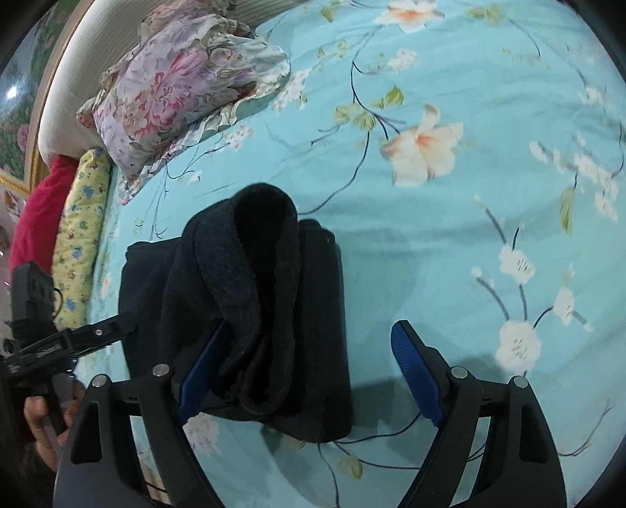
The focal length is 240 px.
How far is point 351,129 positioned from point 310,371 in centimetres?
19.2

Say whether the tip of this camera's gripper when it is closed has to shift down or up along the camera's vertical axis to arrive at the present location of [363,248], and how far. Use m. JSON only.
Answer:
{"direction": "up", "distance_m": 0.043}

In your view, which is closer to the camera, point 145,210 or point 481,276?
point 481,276

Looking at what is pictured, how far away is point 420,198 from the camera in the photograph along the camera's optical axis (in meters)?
0.143

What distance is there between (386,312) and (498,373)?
0.265 ft

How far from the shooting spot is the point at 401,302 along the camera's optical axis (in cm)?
13.3

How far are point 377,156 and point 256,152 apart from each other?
15.1cm

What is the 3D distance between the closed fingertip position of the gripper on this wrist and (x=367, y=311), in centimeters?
3.6

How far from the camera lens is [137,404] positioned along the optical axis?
55mm

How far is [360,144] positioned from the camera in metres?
0.180

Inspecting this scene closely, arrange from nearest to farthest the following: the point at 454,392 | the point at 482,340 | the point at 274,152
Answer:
1. the point at 454,392
2. the point at 482,340
3. the point at 274,152

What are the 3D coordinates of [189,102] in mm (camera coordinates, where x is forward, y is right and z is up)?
(294, -197, 252)

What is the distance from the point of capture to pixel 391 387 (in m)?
0.122

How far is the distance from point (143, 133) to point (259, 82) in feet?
0.792

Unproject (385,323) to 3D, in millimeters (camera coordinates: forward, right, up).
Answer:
(135, 44, -39)

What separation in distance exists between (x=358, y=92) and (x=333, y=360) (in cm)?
23.8

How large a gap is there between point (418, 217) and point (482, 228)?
0.043 meters

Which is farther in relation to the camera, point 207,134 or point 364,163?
point 207,134

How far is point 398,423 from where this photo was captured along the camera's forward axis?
0.368 ft

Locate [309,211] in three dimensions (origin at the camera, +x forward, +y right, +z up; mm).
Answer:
(191, -1, 37)

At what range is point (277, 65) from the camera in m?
0.281

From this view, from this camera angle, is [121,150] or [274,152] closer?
[274,152]

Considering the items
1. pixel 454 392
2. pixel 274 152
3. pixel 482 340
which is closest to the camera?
pixel 454 392

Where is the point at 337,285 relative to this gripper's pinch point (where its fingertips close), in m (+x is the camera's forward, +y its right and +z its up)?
(0.017, 0.015, 0.020)

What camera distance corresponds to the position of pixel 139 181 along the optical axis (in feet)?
1.323

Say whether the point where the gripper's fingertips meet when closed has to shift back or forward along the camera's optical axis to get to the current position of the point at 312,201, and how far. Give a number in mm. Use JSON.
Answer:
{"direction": "forward", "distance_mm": 62}

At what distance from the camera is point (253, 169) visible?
25.0 cm
